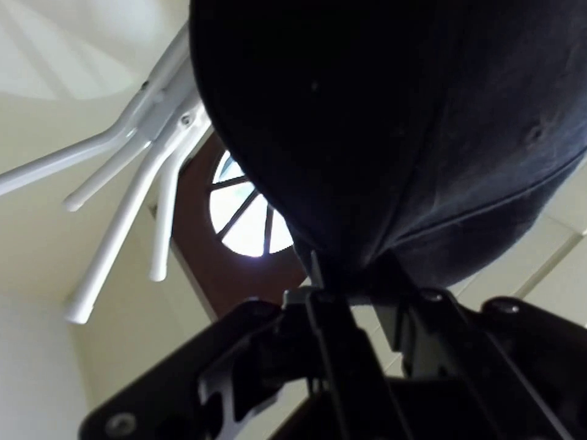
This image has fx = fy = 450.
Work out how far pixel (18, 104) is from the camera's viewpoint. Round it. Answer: ~1.4 metres.
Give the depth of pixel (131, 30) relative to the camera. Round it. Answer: ~1.4 metres.
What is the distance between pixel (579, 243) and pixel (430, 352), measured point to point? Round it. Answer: ~1.1 metres.
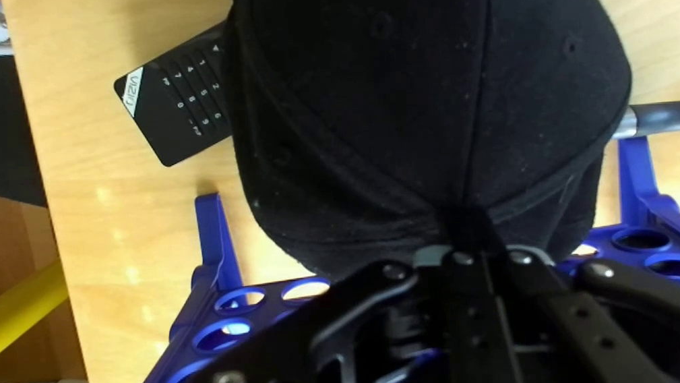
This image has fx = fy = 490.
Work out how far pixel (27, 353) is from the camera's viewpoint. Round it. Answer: ~1.3 metres.
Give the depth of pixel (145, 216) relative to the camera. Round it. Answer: ~0.3 metres.
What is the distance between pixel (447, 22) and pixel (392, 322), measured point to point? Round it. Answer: ~0.1 metres.
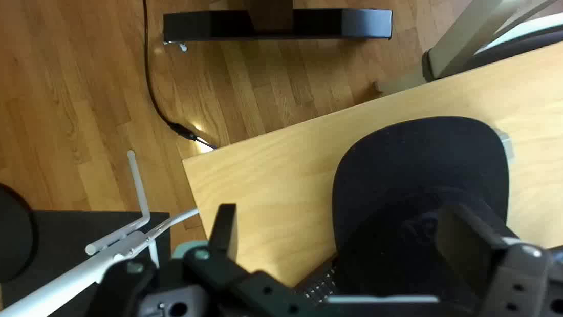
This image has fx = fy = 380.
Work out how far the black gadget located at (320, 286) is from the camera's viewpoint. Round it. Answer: ~0.4 metres.
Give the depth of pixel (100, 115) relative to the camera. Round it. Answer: ~1.2 metres.
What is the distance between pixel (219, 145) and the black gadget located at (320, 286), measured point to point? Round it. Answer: ~0.8 metres.
